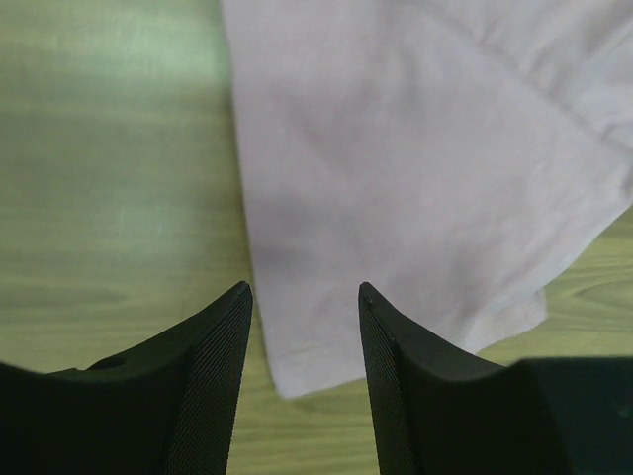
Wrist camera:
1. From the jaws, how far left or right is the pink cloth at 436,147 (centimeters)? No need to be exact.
About 6 cm right, I think.
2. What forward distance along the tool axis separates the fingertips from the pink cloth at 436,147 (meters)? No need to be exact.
About 0.07 m along the axis.
